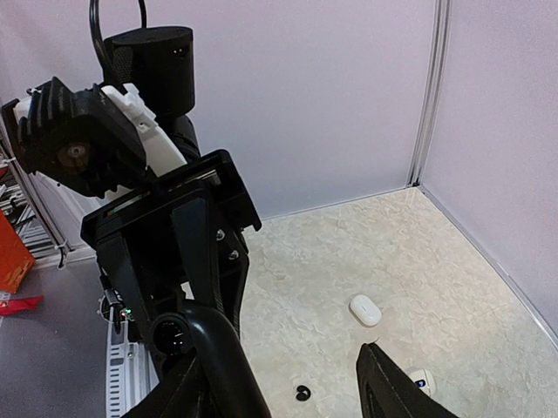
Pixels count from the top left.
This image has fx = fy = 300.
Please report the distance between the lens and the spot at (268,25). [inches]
19.6 in

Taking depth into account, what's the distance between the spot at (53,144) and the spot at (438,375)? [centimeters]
55.6 cm

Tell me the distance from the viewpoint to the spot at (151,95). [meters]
0.172 m

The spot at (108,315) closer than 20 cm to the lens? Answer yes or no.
no

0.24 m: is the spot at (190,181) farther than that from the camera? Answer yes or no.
no

